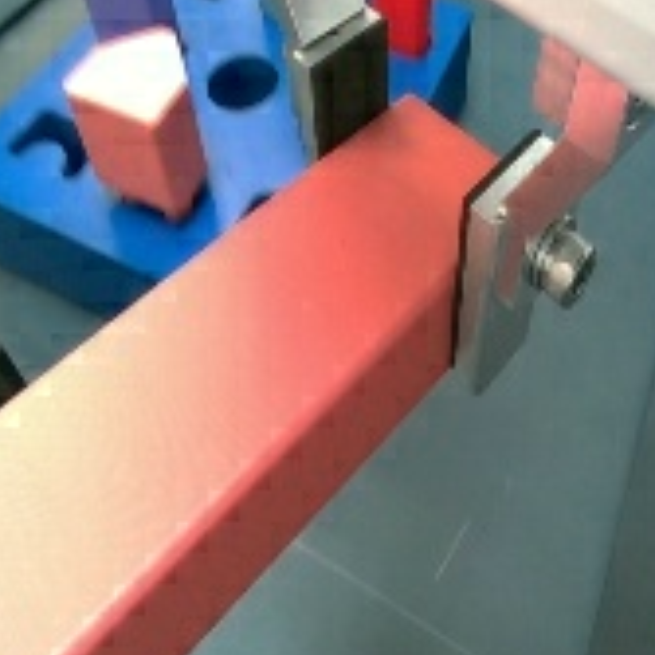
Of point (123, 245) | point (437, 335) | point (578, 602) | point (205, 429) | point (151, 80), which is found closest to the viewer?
point (205, 429)

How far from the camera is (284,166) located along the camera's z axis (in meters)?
0.34

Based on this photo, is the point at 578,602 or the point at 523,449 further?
the point at 523,449

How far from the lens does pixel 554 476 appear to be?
0.29 meters

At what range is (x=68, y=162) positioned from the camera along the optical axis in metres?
0.40

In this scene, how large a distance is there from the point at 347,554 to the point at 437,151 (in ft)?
0.57

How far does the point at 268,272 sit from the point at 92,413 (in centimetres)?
4.1

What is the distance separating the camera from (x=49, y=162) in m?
0.36

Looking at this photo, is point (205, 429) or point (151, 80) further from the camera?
point (151, 80)

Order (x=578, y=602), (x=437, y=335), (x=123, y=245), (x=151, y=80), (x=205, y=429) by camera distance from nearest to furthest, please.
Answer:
1. (x=205, y=429)
2. (x=437, y=335)
3. (x=578, y=602)
4. (x=151, y=80)
5. (x=123, y=245)

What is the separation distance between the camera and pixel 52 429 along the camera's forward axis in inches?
4.52

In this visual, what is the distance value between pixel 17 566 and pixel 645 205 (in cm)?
38.0

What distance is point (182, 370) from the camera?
121 mm

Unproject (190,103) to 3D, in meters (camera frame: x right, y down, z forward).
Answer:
(-0.063, -0.078, 0.301)

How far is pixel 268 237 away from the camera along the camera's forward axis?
0.14 meters

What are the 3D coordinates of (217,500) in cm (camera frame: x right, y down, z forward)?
(-1.9, 2.3, 10.7)

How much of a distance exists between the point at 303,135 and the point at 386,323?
0.05m

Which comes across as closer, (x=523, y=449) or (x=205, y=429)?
(x=205, y=429)

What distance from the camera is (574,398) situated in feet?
1.02

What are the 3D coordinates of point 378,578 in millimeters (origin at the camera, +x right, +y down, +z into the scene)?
(23, 86, 274)

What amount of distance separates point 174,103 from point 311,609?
0.600 feet

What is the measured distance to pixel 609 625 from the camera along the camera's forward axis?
240 millimetres

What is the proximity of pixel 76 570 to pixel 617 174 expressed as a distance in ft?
1.26
